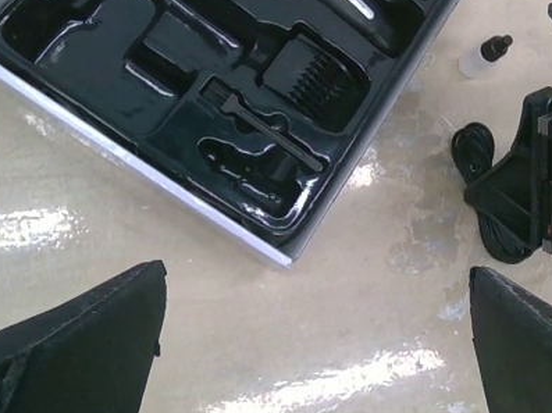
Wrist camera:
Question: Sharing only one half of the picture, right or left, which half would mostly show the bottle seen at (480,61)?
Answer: right

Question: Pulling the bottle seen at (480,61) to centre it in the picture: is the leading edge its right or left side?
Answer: left

